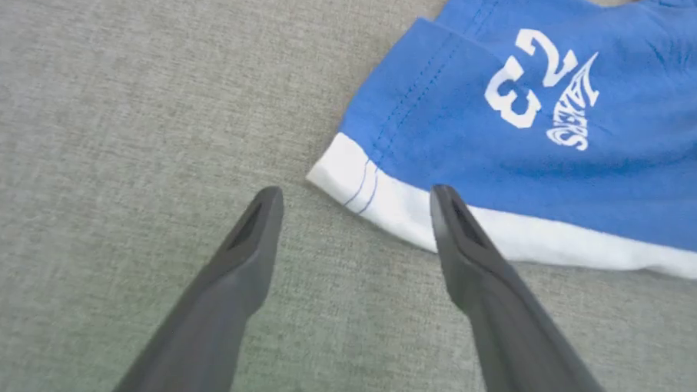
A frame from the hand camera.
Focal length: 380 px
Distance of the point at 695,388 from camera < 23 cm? Yes
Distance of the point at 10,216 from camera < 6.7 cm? No
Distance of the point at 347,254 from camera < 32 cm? Yes
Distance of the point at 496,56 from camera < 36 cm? Yes
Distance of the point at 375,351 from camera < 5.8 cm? No
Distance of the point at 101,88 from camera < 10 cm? No
